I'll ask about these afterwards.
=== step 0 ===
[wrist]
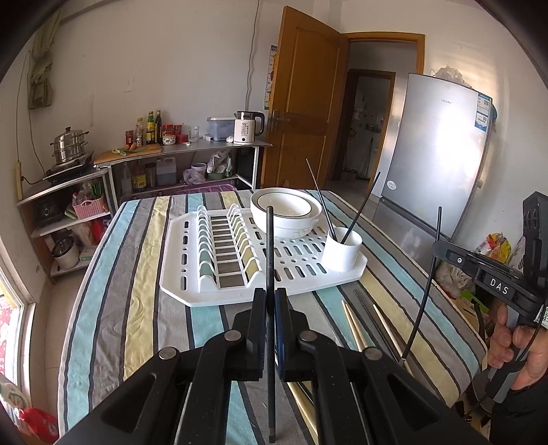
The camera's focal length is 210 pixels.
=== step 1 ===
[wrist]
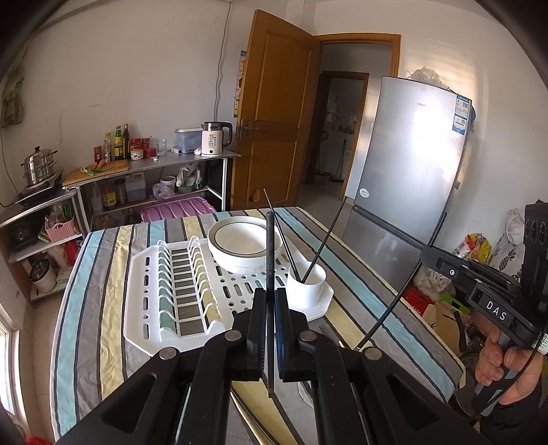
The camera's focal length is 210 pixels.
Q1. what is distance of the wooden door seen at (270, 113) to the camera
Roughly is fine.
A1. About 146 cm from the camera.

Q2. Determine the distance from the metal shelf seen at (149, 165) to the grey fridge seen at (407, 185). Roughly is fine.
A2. 141 cm

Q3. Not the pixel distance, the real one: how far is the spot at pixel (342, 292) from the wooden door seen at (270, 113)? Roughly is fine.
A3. Best guess: 152 cm.

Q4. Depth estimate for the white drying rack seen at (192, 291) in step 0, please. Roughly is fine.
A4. Roughly 30 cm from the viewpoint.

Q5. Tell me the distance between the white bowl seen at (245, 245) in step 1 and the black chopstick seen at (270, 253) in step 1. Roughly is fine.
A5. Roughly 31 cm in a straight line.

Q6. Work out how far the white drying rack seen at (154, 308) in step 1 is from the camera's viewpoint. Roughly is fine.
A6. It's 32 cm away.

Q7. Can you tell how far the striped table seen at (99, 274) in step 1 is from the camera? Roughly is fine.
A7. Depth: 36 cm.

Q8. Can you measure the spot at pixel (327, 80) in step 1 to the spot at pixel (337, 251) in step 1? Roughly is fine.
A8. Around 337 cm.

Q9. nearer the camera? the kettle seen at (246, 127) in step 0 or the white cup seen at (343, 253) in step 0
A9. The white cup is closer.

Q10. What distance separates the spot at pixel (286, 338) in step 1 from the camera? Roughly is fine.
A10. It's about 8 cm away.

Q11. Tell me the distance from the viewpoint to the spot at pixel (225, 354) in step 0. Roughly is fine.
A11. 7 cm, roughly.

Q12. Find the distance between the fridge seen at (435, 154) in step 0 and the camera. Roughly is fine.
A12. It's about 73 cm away.

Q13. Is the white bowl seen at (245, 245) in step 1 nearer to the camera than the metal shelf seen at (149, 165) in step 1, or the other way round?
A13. I'd say the white bowl.

